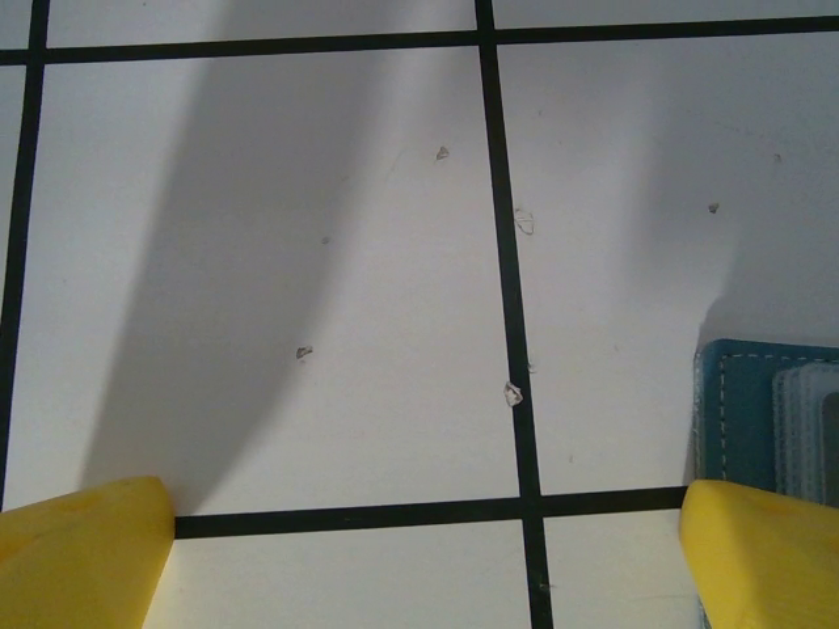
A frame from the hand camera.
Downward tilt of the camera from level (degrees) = 79
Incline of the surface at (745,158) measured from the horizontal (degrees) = 0
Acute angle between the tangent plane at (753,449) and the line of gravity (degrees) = 88
